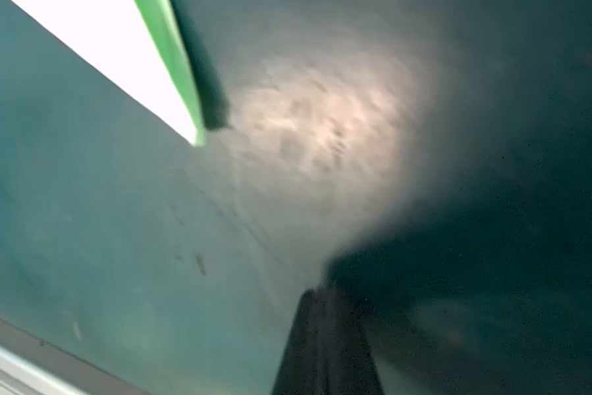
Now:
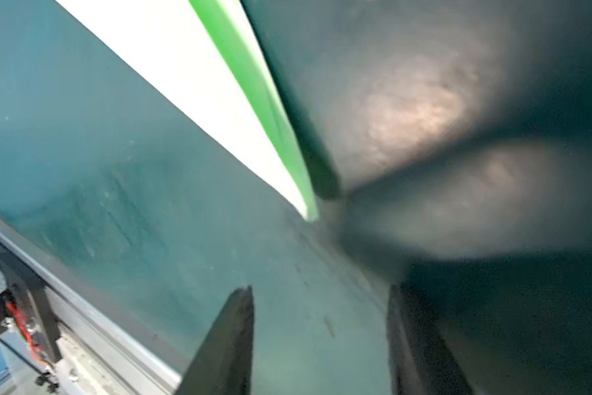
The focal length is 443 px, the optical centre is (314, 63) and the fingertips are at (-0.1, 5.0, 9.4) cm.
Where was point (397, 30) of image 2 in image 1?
out of view
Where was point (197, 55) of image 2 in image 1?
out of view
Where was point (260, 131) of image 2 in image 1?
[153, 51]
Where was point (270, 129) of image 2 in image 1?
[164, 50]
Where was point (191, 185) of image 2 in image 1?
[53, 127]
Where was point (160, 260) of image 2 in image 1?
[1, 217]
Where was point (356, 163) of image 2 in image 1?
[248, 92]
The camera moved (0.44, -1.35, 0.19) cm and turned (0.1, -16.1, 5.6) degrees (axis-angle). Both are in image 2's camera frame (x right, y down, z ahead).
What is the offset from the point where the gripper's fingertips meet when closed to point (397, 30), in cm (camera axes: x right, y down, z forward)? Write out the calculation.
In image 1: out of view, so can't triangulate
Depth by eye ≈ 7.5 cm
Right of the camera = (x − centre x) × depth / focal length = (397 − 314) × 7.5 / 443 = 1.4 cm
Down from the camera = (y − centre y) × depth / focal length = (30 − 63) × 7.5 / 443 = -0.6 cm
From the fingertips = (right, down, depth) − fingertips = (1.4, -0.6, 7.5) − (-0.1, 5.0, 9.4) = (1.5, -5.6, -1.9) cm
Between the fingers? no
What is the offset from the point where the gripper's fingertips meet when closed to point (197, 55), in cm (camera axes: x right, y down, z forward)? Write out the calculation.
In image 1: out of view, so can't triangulate
Depth by eye ≈ 11.5 cm
Right of the camera = (x − centre x) × depth / focal length = (197 − 314) × 11.5 / 443 = -3.0 cm
Down from the camera = (y − centre y) × depth / focal length = (55 − 63) × 11.5 / 443 = -0.2 cm
From the fingertips = (right, down, depth) − fingertips = (-3.0, -0.2, 11.5) − (-0.1, 5.0, 9.4) = (-2.9, -5.2, 2.1) cm
Between the fingers? no
